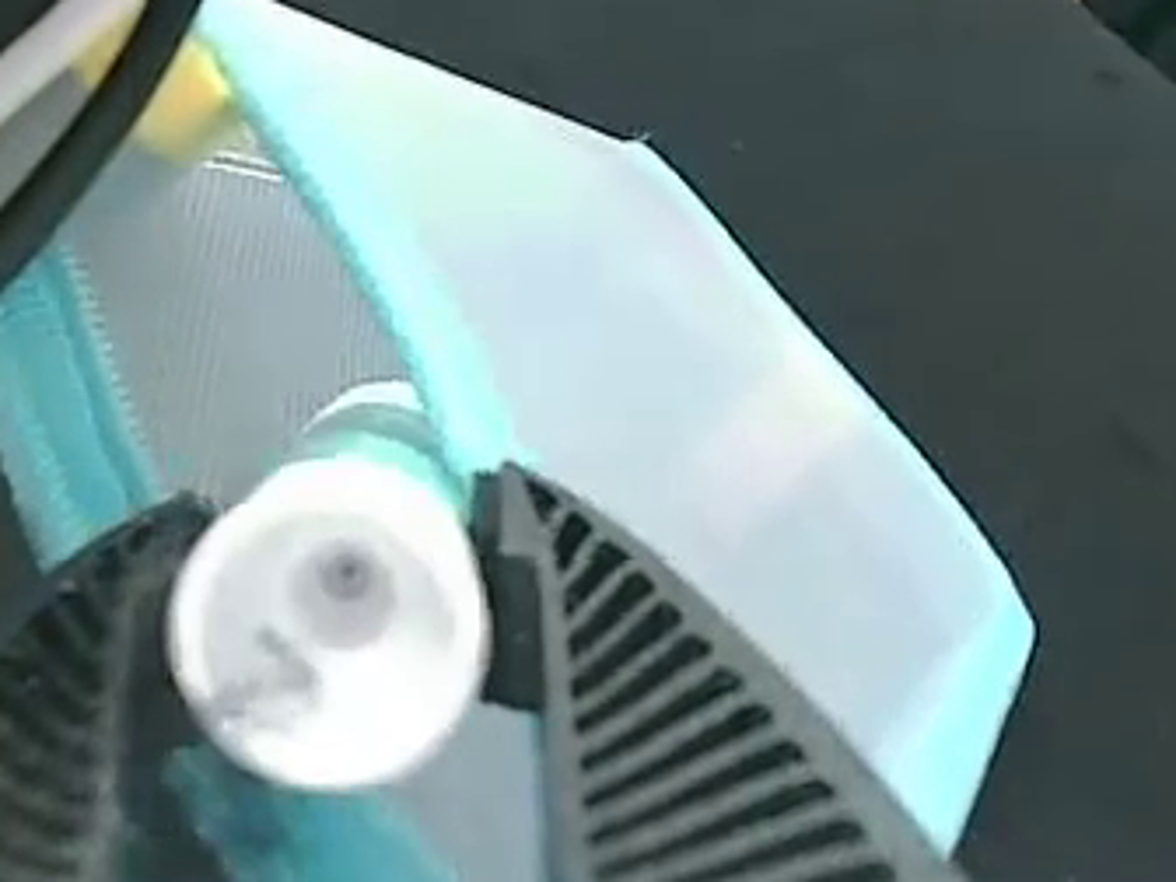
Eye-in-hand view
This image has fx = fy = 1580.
How much is the width of the white cap (centimetres)? 2.2
How far is the white cap from me, looking through this camera (centimetres)? 11.5
